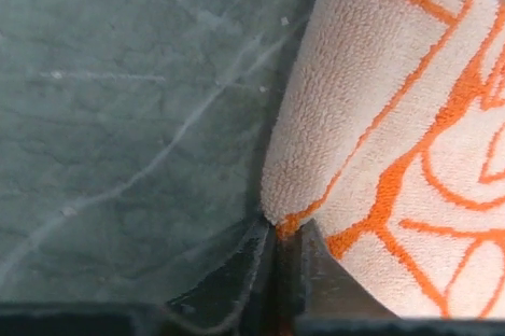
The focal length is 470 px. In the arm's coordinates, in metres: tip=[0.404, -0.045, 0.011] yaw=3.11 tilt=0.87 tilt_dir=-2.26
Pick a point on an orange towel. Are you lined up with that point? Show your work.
Orange towel: at (489, 167)
Going straight down, the gripper lands at: (278, 219)
Error right in the image ≈ 0.092 m
Error up in the image ≈ 0.010 m
Image right, in the arm's axes = (cos(yaw), sin(yaw)) = (cos(3.11), sin(3.11)) = (-1.000, 0.032)
Image up, in the arm's axes = (-sin(yaw), cos(yaw)) = (-0.032, -1.000)
Move = error right · image right + error up · image up = 0.092 · (-1.000, 0.032) + 0.010 · (-0.032, -1.000) = (-0.092, -0.007) m
Target = tip + move = (0.404, -0.045) + (-0.092, -0.007) = (0.312, -0.052) m
Distance to move = √((-0.092)² + (-0.007)²) = 0.092 m
Lined up (within 0.02 m)? 0.092 ≥ 0.02, so no
